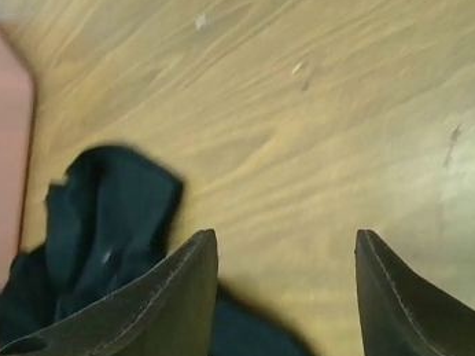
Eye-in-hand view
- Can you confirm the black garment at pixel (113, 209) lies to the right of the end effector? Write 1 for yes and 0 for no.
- 0
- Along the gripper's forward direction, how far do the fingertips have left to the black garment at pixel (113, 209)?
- 17.0 cm
